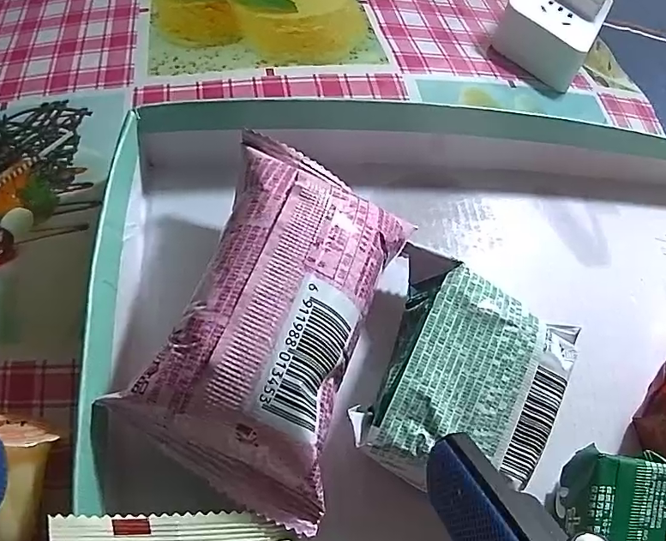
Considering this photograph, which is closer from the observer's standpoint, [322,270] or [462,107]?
[322,270]

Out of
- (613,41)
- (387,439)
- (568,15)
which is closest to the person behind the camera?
(387,439)

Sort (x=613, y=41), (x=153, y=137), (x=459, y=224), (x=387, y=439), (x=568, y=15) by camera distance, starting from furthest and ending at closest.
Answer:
(x=613, y=41)
(x=568, y=15)
(x=459, y=224)
(x=153, y=137)
(x=387, y=439)

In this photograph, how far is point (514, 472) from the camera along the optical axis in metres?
0.134

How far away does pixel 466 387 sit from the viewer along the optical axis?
0.143 metres

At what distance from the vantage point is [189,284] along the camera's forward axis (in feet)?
0.565

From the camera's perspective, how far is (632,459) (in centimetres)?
14.0

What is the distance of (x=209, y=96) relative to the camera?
0.217 meters

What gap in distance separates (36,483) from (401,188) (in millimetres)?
164

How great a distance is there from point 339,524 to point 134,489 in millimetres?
62

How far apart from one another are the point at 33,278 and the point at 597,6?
31.1 centimetres

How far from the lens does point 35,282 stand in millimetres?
165

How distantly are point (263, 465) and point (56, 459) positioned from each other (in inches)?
2.71

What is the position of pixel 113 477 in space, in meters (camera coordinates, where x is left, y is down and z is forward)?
(0.062, 0.062, 0.137)

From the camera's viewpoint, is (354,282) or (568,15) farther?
(568,15)

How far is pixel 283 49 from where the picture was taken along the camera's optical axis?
237 millimetres

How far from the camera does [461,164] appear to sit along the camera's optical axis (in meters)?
0.211

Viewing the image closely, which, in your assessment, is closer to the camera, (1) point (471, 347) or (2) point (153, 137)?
(1) point (471, 347)

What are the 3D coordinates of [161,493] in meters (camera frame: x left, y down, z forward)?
(0.048, 0.066, 0.139)

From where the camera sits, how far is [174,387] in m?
0.122

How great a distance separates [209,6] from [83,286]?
6.65 inches

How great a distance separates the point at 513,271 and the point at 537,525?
12.8 centimetres

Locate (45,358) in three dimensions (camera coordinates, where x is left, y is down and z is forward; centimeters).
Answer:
(9.4, 3.0, 15.3)
